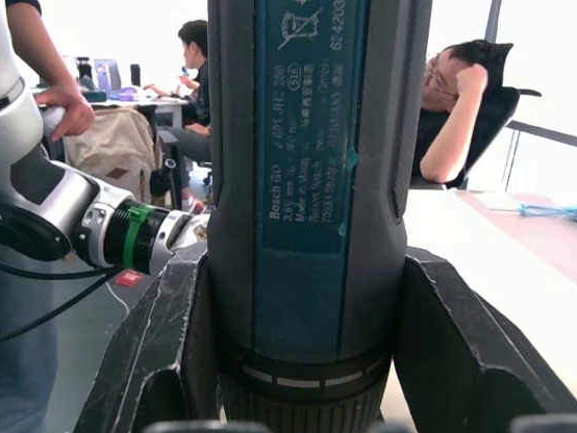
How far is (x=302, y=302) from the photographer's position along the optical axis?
7.1 centimetres

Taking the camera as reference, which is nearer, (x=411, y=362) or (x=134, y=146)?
(x=411, y=362)

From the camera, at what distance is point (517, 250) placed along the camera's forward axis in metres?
0.52

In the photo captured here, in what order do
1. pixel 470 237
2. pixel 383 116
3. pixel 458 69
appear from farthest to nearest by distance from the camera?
pixel 458 69 → pixel 470 237 → pixel 383 116

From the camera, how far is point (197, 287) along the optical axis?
70 millimetres

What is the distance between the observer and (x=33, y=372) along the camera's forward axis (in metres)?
0.80

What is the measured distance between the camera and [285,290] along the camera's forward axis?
71mm

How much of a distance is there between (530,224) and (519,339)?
24.97 inches

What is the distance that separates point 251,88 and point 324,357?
0.05 m

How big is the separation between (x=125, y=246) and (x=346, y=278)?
292mm

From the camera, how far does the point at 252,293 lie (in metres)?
0.07

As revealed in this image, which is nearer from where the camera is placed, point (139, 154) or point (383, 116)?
point (383, 116)

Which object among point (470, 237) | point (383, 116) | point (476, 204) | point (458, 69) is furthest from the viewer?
point (458, 69)

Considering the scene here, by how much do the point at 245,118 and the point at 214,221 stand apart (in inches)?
0.79

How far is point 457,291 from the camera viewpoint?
0.226ft

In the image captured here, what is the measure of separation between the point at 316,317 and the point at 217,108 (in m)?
0.04

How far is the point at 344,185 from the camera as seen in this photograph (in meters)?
0.06

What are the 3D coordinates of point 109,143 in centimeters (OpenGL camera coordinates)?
(-52.2, 21.5, -117.1)

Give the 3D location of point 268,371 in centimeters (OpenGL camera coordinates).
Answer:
(-0.4, -2.9, -7.7)

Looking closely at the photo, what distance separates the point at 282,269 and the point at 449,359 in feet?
0.10

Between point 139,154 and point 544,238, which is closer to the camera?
point 544,238

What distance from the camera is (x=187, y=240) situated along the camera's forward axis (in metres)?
0.33

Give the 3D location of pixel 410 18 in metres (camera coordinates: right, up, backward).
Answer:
(0.018, 0.029, -0.060)
